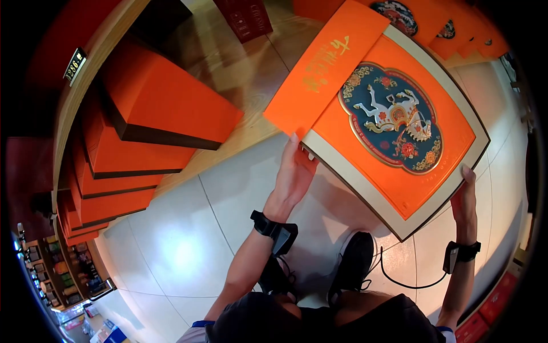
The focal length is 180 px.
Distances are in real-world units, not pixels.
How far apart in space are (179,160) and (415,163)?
50.4cm

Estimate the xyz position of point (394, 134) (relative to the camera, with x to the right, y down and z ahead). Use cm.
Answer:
(18.3, -5.8, 21.0)

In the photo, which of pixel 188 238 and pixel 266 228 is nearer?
pixel 266 228

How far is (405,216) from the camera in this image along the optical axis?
0.761 ft

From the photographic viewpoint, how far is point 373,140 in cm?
22.8

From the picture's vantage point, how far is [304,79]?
0.784ft

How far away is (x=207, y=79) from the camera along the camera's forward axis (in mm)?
430

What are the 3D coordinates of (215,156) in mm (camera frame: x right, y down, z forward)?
(-145, -43, 431)

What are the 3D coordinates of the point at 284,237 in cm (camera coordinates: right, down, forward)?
(2.3, 11.7, 30.7)

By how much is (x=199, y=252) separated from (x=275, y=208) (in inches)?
18.46

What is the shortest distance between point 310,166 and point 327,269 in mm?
366

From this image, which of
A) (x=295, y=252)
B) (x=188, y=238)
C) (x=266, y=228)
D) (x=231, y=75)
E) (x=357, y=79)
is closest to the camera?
(x=357, y=79)

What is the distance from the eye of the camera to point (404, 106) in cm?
18.8

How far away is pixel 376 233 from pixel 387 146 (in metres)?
0.36

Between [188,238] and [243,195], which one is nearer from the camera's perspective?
[243,195]

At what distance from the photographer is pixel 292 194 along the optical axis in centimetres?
33.1

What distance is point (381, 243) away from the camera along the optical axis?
1.483ft

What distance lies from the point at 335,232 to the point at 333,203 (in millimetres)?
92

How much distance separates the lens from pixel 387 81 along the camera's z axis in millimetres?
189

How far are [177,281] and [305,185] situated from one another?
0.80 metres

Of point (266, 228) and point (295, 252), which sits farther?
point (295, 252)

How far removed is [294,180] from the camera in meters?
0.32

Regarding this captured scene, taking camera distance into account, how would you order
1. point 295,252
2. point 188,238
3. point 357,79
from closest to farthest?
1. point 357,79
2. point 295,252
3. point 188,238
